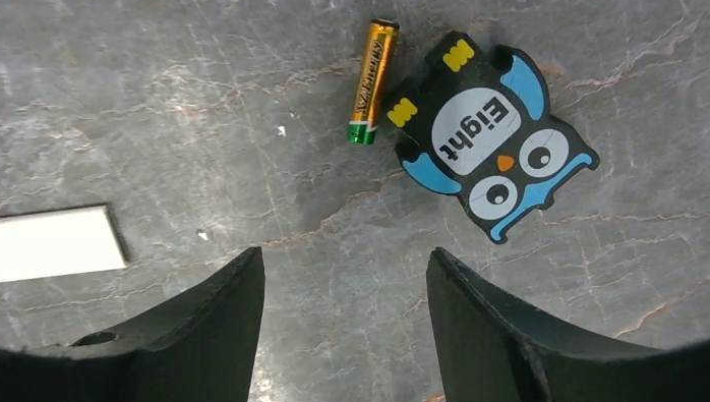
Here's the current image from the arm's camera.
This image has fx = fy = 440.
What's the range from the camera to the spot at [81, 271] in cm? 18.7 cm
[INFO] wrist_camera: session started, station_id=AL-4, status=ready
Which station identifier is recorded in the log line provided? AL-4
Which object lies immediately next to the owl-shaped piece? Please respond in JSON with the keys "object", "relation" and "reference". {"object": "battery", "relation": "next to", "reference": "owl-shaped piece"}
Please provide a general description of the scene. The photograph shows a grey, marble-patterned surface viewed from above, with two dark gripper fingers at the lower edge. A gold and green battery lies beside a black, blue and white owl-shaped piece in the upper part of the view. A plain white rectangular object extends into view from the left edge.
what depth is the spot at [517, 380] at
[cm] 6.8 cm
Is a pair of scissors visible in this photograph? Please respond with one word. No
